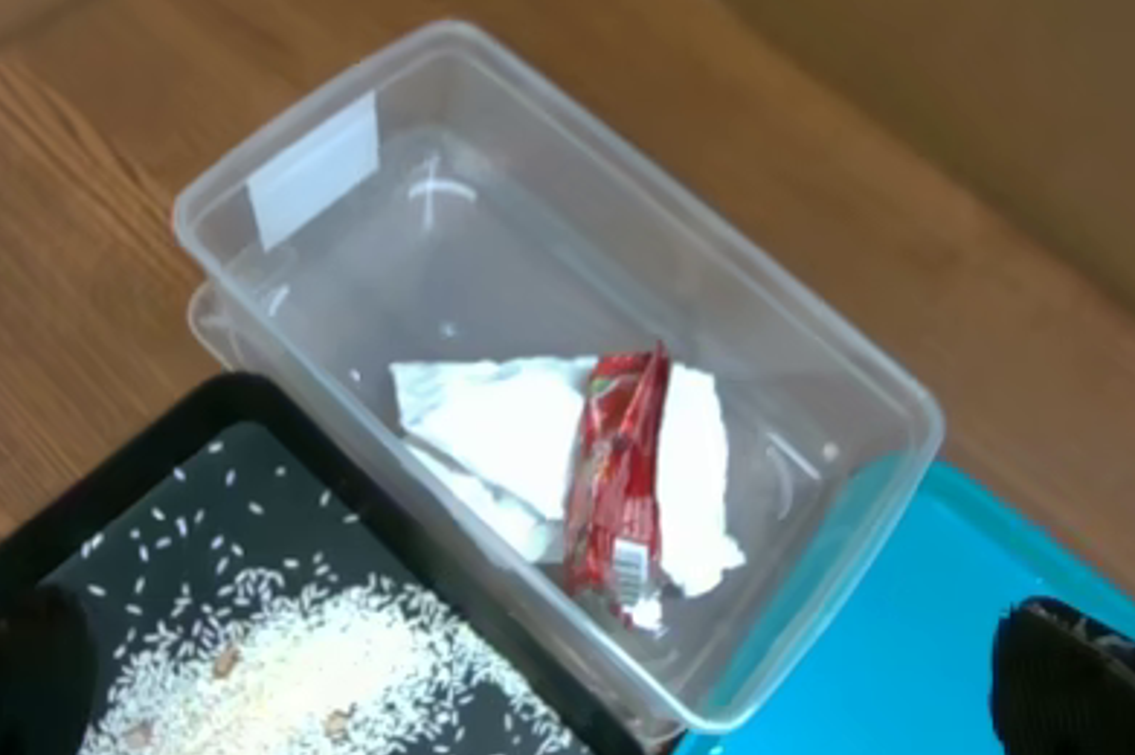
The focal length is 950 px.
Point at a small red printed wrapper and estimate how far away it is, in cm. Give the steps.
Position in the image: (613, 518)
Opposite edges: (610, 607), (622, 355)
Apparent size = √((622 − 610)² + (607 − 355)²) = 252 px
Physical size ≈ 11.9 cm
Depth = focal length × physical size / apparent size = 950 × 11.9 / 252 = 44.9 cm
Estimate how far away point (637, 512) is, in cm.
43.3
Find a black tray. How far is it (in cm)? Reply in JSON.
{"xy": [239, 402], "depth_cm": 45.1}
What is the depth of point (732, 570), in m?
0.46
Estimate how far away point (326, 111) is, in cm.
44.9
